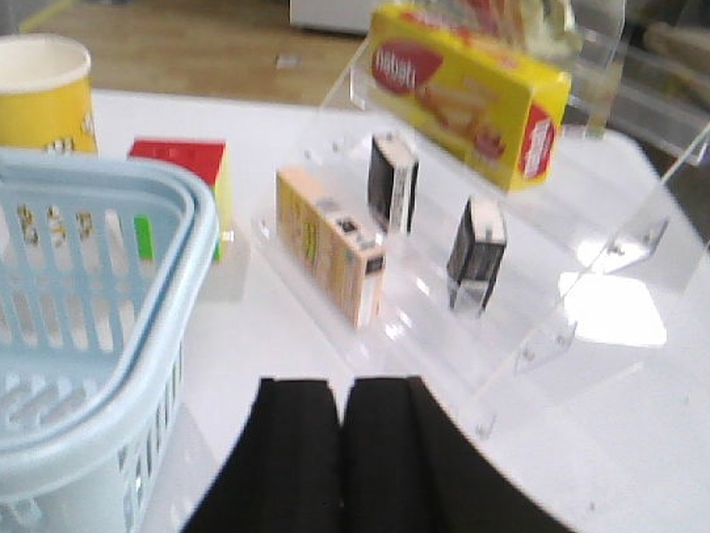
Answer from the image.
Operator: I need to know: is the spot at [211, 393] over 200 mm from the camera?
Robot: yes
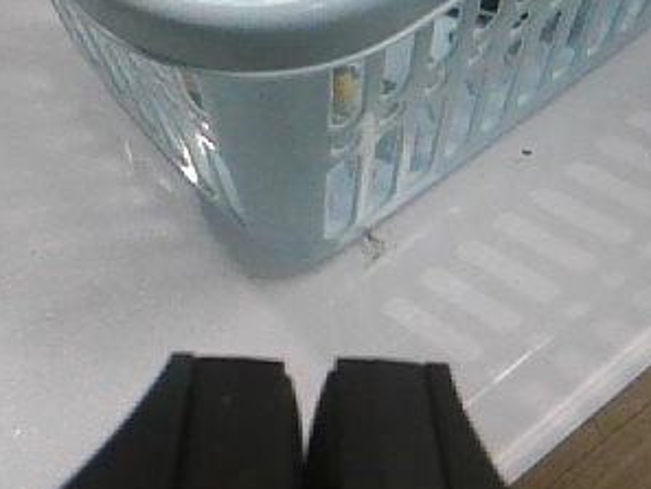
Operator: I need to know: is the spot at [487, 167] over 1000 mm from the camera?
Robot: no
